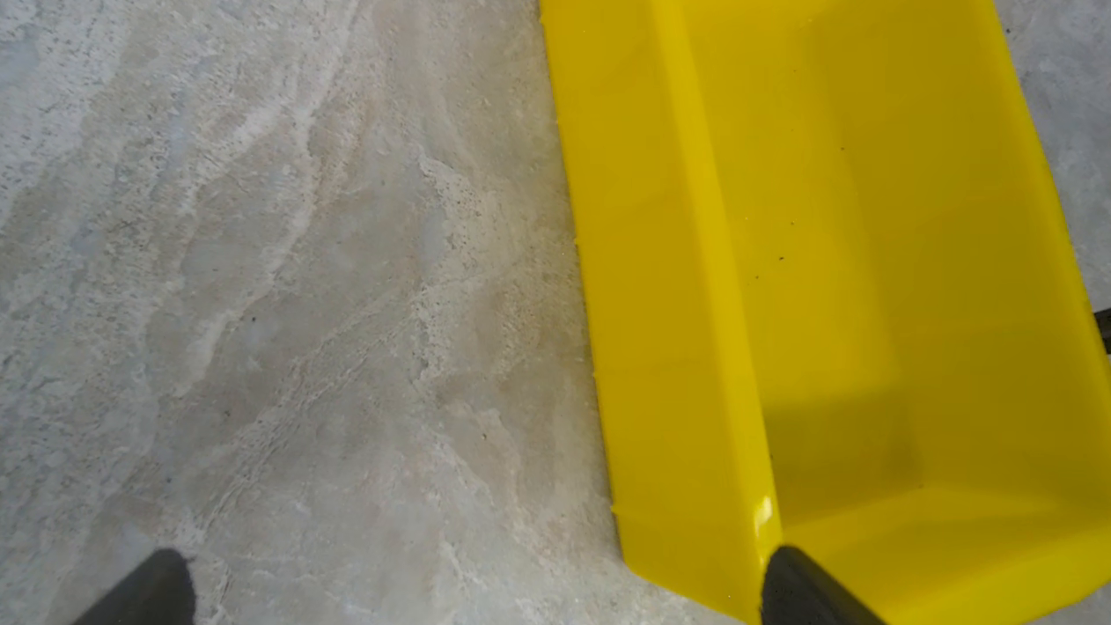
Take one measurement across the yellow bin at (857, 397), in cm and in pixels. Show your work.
True span ≈ 18.2 cm
Edge pixels: (585, 297), (1041, 152)
Span in pixels = √((1041 − 585)² + (297 − 152)²) = 478 px
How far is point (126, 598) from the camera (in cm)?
8.0
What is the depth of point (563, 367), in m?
0.212
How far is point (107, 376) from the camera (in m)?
0.162
